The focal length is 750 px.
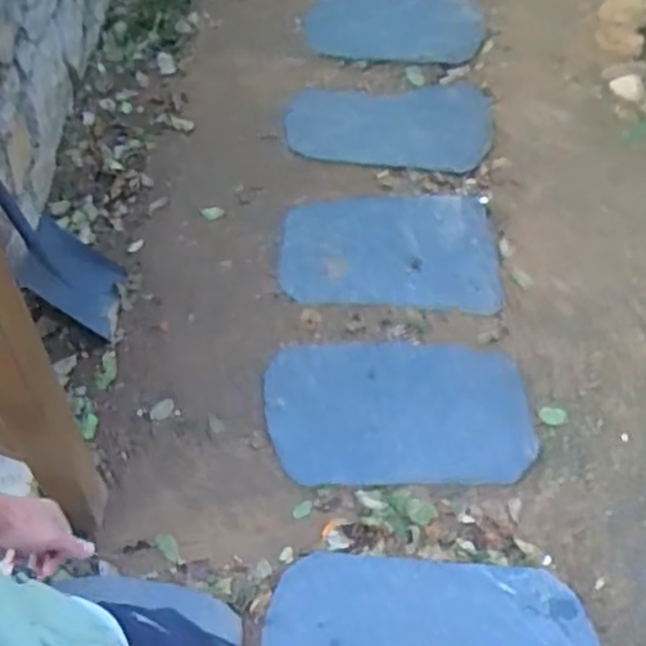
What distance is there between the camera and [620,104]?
8.552 ft

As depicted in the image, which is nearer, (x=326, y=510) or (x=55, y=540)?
(x=55, y=540)

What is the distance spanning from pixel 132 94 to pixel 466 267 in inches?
53.07

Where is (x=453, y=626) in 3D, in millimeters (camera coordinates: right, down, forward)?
(262, 613, 1517)

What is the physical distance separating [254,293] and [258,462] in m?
0.537

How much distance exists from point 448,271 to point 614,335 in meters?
0.456

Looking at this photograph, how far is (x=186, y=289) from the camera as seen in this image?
2140 millimetres

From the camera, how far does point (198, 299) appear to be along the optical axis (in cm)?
210.7

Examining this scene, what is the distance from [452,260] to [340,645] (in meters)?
1.136

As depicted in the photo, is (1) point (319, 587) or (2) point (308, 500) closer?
(1) point (319, 587)

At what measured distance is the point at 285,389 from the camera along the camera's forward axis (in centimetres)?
187.5

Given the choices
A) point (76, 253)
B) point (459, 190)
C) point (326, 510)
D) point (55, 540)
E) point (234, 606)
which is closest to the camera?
point (55, 540)

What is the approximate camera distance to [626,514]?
1.740 m

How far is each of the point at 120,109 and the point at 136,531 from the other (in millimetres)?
1585

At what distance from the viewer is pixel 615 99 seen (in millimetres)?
2605

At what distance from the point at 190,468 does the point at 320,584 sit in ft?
1.423

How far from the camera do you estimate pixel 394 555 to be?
1.630m

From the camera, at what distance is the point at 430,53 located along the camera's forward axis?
2.739 meters

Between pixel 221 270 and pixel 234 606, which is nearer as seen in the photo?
pixel 234 606

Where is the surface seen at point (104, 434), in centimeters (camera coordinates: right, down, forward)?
(-54.2, 27.7, 180.8)

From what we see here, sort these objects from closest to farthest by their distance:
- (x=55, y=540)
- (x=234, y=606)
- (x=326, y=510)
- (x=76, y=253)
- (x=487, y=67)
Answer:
(x=55, y=540) < (x=234, y=606) < (x=326, y=510) < (x=76, y=253) < (x=487, y=67)

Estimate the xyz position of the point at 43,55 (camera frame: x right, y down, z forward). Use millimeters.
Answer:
(-876, -830, 2338)

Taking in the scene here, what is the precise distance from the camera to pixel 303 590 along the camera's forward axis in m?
1.522
